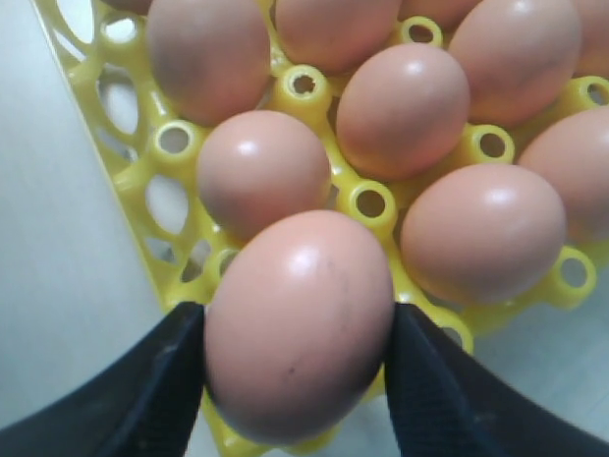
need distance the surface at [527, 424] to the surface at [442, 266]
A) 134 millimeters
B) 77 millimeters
B

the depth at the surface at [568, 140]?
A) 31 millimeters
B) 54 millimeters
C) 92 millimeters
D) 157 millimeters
D

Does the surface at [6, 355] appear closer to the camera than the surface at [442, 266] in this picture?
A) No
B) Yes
A

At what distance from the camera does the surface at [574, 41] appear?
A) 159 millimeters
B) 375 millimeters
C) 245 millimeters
A

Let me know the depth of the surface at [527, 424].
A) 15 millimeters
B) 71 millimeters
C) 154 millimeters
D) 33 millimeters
B

